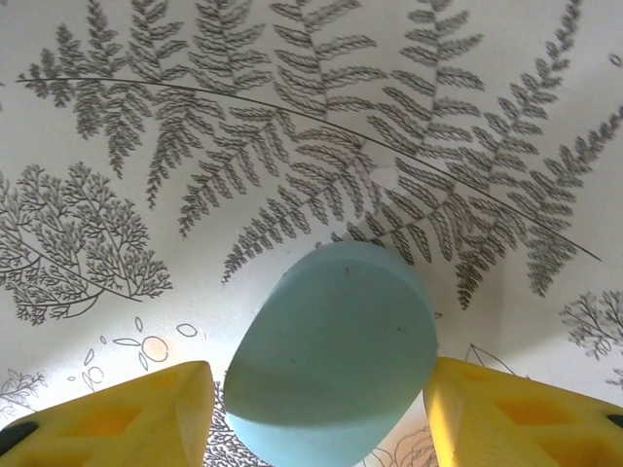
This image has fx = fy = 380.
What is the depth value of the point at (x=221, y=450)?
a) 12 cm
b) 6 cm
a) 12 cm
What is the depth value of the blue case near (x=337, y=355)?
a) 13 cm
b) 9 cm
b) 9 cm
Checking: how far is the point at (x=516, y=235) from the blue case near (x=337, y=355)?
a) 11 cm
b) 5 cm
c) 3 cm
b) 5 cm
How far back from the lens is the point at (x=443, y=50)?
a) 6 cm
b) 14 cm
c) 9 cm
c) 9 cm
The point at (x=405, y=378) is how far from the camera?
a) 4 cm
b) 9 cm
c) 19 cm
b) 9 cm
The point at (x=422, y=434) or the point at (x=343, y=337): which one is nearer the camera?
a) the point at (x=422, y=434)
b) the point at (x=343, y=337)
b) the point at (x=343, y=337)
